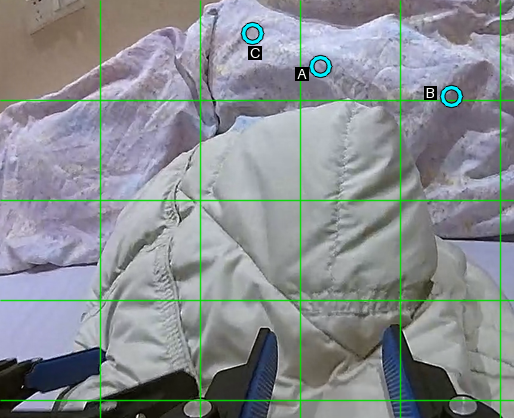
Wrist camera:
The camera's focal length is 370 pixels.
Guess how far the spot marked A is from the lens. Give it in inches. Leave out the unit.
16.5
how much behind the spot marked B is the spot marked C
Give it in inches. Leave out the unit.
4.3
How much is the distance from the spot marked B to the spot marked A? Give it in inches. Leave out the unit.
6.3
